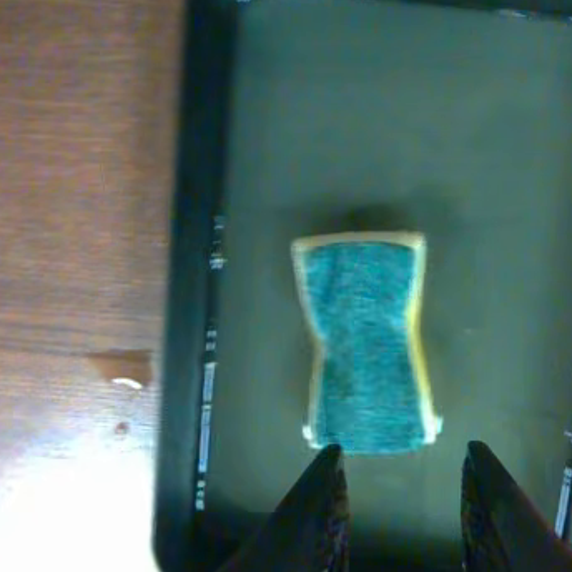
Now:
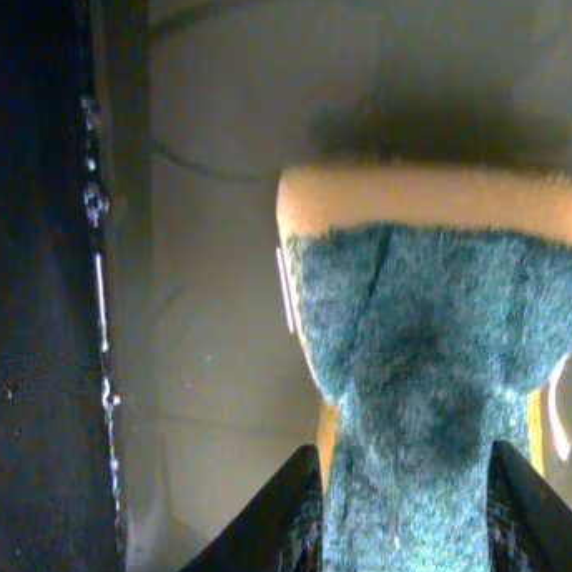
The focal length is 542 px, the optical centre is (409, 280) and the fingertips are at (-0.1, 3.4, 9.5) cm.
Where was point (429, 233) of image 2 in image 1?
[350, 243]
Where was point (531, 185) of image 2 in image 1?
[385, 231]
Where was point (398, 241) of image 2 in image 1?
[341, 247]
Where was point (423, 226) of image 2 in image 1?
[348, 242]
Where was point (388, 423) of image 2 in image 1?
[343, 333]
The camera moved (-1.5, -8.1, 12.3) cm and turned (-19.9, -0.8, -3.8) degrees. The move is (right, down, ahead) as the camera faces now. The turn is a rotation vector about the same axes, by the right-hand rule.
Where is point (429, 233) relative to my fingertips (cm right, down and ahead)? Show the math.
Same point in image 1: (350, 243)
Lens distortion: small
Corrected for the turn = (350, 243) rotated by (19.9, 0.8, 3.8) degrees = (362, 37)
Disparity in y = 37 - 233 = -196 px
Pixels from centre = 37 - 280 = -243 px
Depth = (focal length · move down - pixels from centre · move ahead) / disparity = (542 · (-8.1) - (-243) · 12.3) / (-196) = (-4390.2 - (-2988.9)) / (-196) = -1401.3 / (-196) = 7.1 cm
Right of the camera = (x - centre x) · depth / focal length = (429 - 409) · 7.1 / 542 = 0.3 cm
Down from the camera = (y - centre y) · depth / focal length = (233 - 280) · 7.1 / 542 = -0.6 cm
From the fingertips = (right, down, depth) - fingertips = (0.3, -0.6, 7.1) - (-0.1, 3.4, 9.5) = (0.4, -4.0, -2.4) cm
Would the fingertips close on that exact spot? no
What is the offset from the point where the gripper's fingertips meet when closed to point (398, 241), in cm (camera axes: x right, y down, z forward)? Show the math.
Same point in image 1: (341, 247)
Lens distortion: small
Corrected for the turn = (341, 247) rotated by (19.9, 0.8, 3.8) degrees = (352, 41)
Disparity in y = 41 - 241 = -200 px
Pixels from centre = 41 - 280 = -239 px
Depth = (focal length · move down - pixels from centre · move ahead) / disparity = (542 · (-8.1) - (-239) · 12.3) / (-200) = (-4390.2 - (-2939.7)) / (-200) = -1450.5 / (-200) = 7.3 cm
Right of the camera = (x - centre x) · depth / focal length = (398 - 409) · 7.3 / 542 = -0.1 cm
Down from the camera = (y - centre y) · depth / focal length = (241 - 280) · 7.3 / 542 = -0.5 cm
From the fingertips = (right, down, depth) - fingertips = (-0.1, -0.5, 7.3) - (-0.1, 3.4, 9.5) = (0.0, -3.9, -2.2) cm
Would the fingertips close on that exact spot? no
